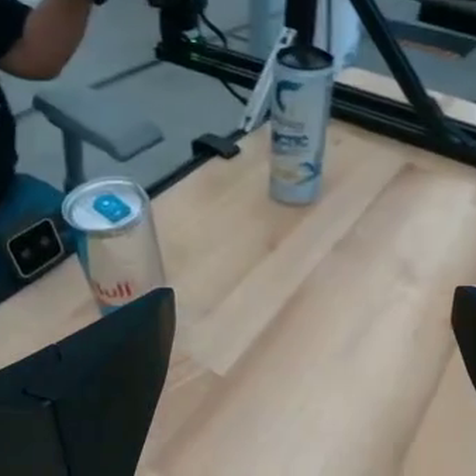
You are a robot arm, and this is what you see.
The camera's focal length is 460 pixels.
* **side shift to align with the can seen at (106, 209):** left: 4.5in
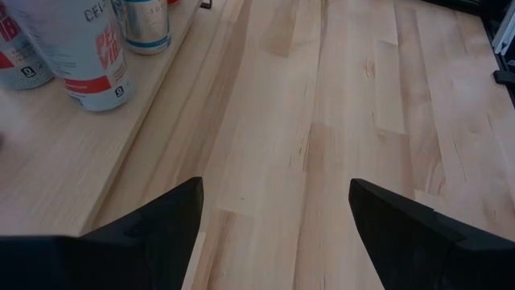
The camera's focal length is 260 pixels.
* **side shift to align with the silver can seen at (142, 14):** left: 4.8in
